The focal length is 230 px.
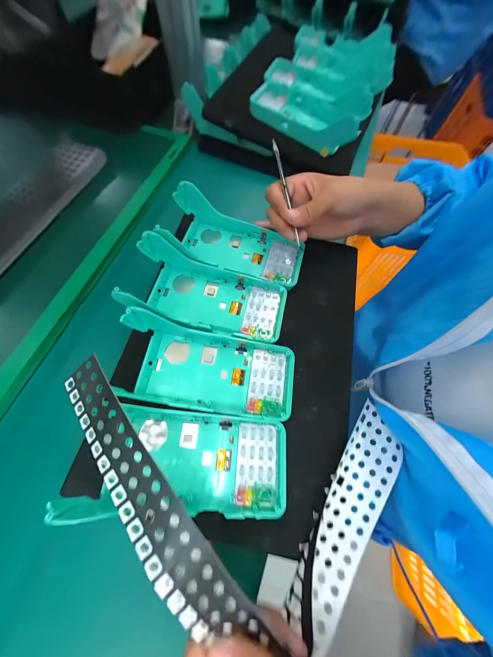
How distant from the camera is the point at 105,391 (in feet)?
0.560

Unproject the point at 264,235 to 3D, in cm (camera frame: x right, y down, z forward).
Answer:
(2.4, -12.3, 30.4)

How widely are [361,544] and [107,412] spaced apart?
0.233 metres

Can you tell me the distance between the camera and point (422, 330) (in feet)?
0.676

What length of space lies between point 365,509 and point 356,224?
0.292 metres

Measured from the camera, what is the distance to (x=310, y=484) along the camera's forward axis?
0.205 m

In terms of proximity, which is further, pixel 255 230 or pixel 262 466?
pixel 255 230

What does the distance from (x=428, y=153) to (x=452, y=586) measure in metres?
1.739

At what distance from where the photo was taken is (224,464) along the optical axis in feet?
0.685

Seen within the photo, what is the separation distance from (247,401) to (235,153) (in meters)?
0.425

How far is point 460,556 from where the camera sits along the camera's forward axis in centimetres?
15.6

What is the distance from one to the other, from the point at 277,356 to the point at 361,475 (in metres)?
0.130

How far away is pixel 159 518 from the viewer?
146mm

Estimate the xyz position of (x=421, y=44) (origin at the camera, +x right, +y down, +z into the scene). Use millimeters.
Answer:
(597, -969, 787)

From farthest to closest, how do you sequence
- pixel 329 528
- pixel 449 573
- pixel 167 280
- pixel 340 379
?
pixel 167 280, pixel 340 379, pixel 329 528, pixel 449 573

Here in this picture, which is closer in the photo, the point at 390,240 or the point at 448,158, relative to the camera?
the point at 390,240

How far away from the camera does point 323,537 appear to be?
0.640 feet

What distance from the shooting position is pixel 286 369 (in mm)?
242

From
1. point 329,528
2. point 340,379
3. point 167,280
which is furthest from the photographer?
point 167,280

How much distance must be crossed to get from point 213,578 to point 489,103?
1843 millimetres

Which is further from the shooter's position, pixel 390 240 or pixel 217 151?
pixel 217 151

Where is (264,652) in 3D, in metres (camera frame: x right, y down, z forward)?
(0.011, 0.192, 0.137)

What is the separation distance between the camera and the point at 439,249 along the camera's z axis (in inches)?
9.29
